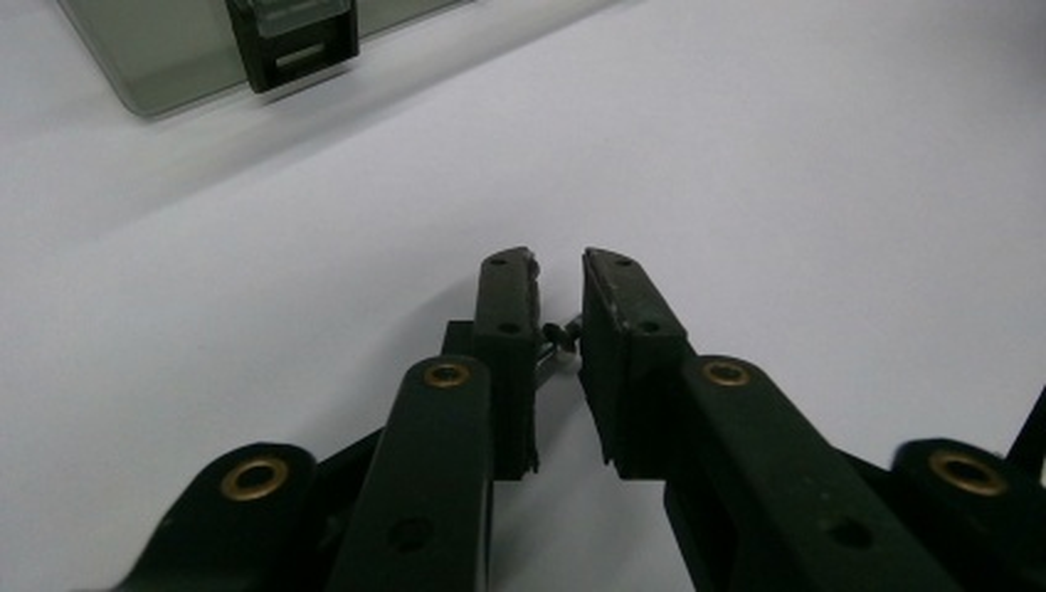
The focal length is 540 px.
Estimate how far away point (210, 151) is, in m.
0.119
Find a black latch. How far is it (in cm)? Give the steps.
Position in the image: (294, 33)
Edges: (240, 46), (358, 46)
Apparent size = 358 − 240 = 118 px
Actual size ≈ 2.7 cm
Distance from the camera = focal length × actual size ÷ apparent size = 540 × 2.7 ÷ 118 = 12.4 cm
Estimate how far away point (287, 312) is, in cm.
10.6
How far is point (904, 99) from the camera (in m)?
0.179
